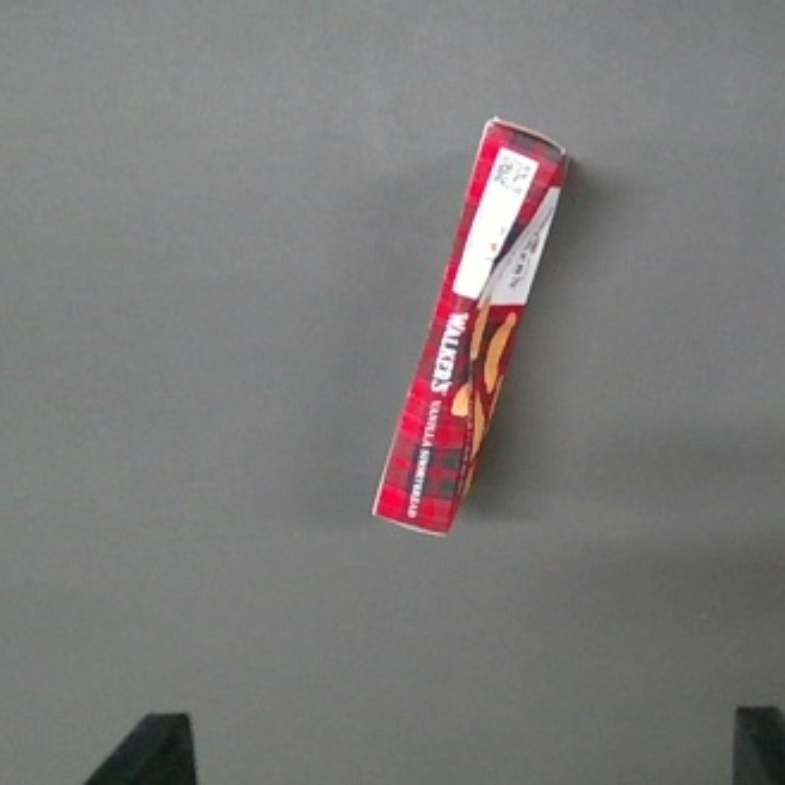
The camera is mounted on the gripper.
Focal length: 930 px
wrist frame vert delta from the gripper axis to the red cookie box at [476, 337]: 0.04 metres up
the red cookie box at [476, 337] approach depth from fingertips: 0.32 metres
